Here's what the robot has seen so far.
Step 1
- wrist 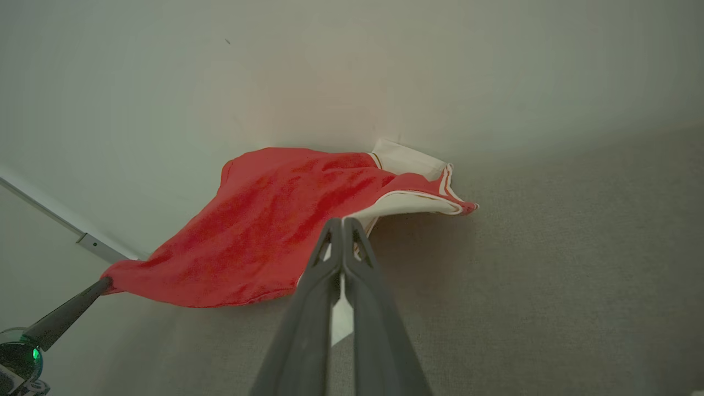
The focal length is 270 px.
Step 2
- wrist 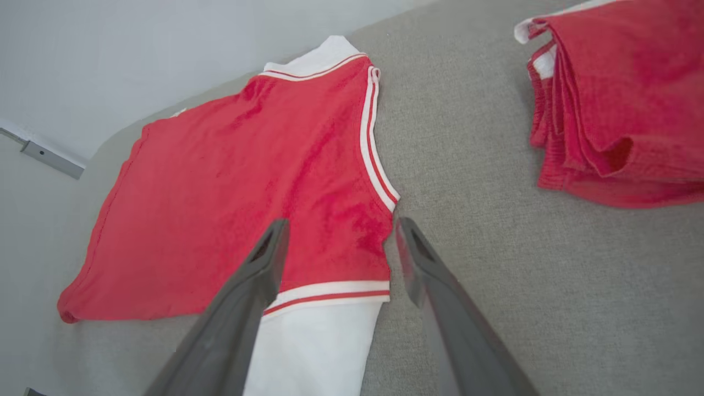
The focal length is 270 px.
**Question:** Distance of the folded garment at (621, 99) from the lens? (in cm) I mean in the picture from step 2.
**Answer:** 14.7 cm from the camera.

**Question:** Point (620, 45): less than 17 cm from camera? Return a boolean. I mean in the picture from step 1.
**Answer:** False

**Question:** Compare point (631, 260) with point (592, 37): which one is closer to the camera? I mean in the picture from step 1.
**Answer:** Point (631, 260), it seems.

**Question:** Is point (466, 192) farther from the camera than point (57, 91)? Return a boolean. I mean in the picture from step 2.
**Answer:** False

